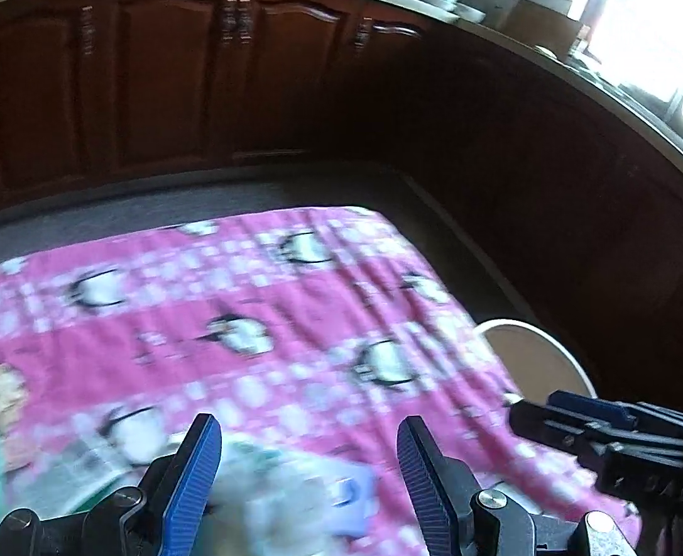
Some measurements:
**Question:** Camera-to-spot at pixel [383, 158] range, in millimetres? Just the number.
**Answer:** 1605

**Question:** Camera-to-spot at pixel [217, 65] range, in millimetres? Just the number.
**Answer:** 1003

**Question:** Camera-to-spot at pixel [457, 442] range, in millimetres? Just the number.
**Answer:** 260

**Question:** Camera-to-spot at pixel [3, 199] range, in millimetres? Just the number.
**Answer:** 871

**Question:** Camera-to-spot at pixel [262, 338] range, in millimetres? Just the number.
**Answer:** 288

**Question:** Camera-to-spot at pixel [85, 443] range, in millimetres? Just the number.
**Answer:** 152

